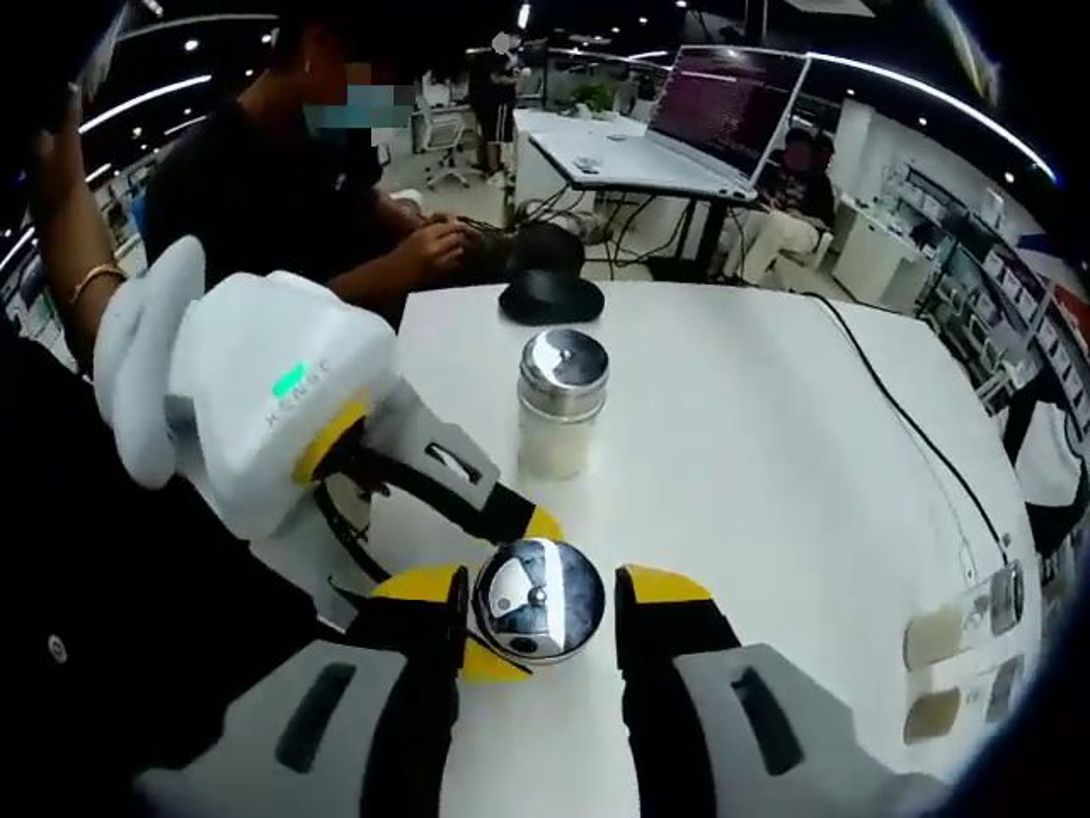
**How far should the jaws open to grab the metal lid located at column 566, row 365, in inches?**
1.7 in

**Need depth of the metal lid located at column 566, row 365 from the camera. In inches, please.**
6.8 in

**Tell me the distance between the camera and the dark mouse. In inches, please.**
12.8 in

